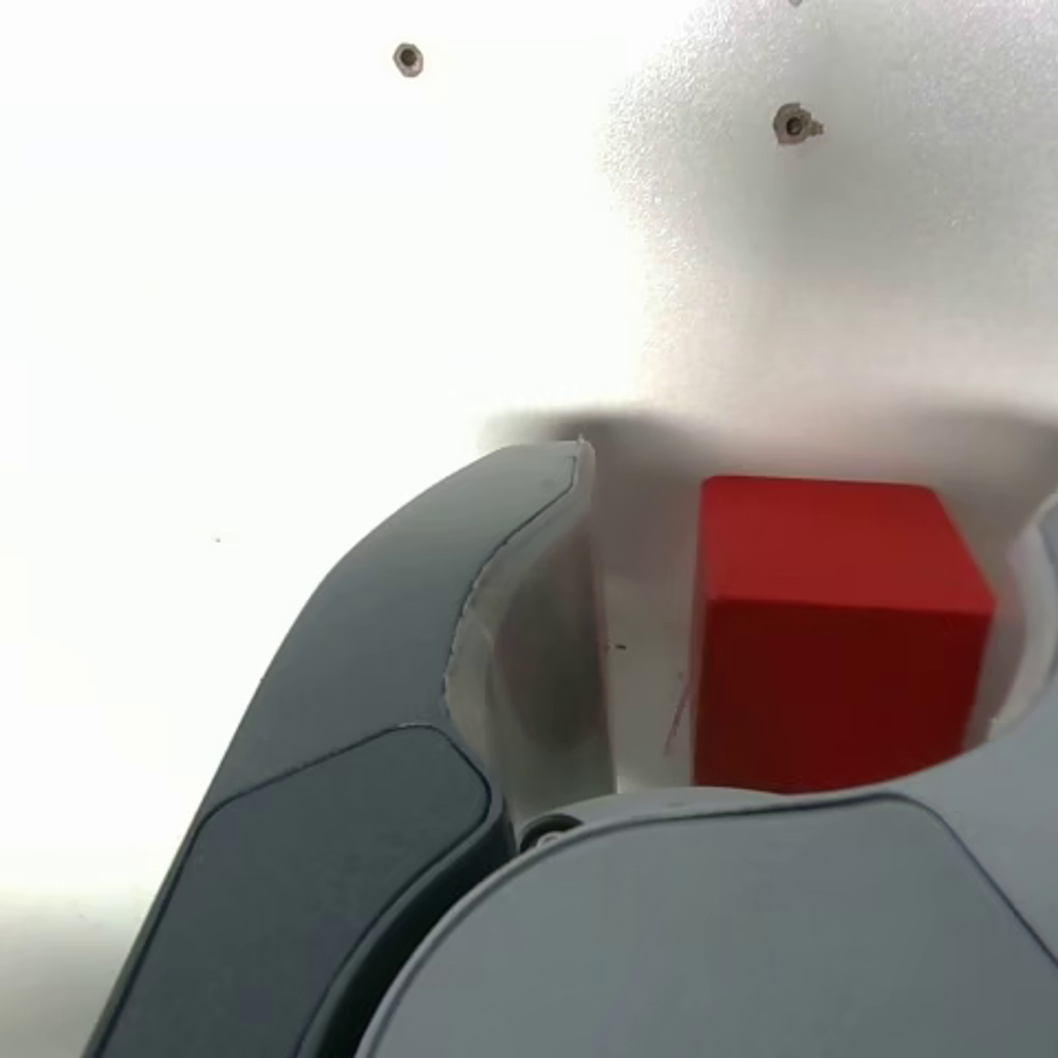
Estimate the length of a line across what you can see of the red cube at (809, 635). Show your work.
Real size ≈ 3.8 cm
Edge pixels: (697, 632), (986, 642)
Size in the image = √((986 - 697)² + (642 - 632)²) = 289 px
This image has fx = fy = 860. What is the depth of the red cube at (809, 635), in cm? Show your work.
Distance = focal length · real size / size in the image = 860 · 3.8 / 289 = 11.3 cm
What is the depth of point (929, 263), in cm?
13.2
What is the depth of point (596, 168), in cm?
13.1
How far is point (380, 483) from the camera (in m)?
0.162
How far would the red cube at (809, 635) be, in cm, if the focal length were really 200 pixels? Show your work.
Distance = focal length · real size / size in the image = 200 · 3.8 / 289 = 2.6 cm
